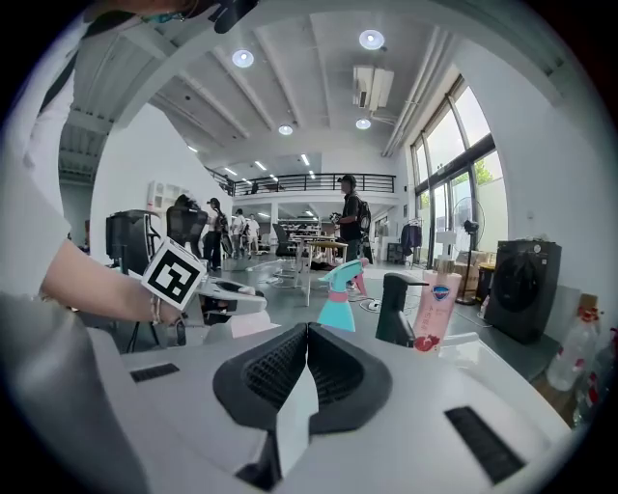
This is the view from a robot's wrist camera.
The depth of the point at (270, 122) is 16.0ft.
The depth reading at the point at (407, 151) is 14.2ft.
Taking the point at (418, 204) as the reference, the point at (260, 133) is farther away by 4.6ft.
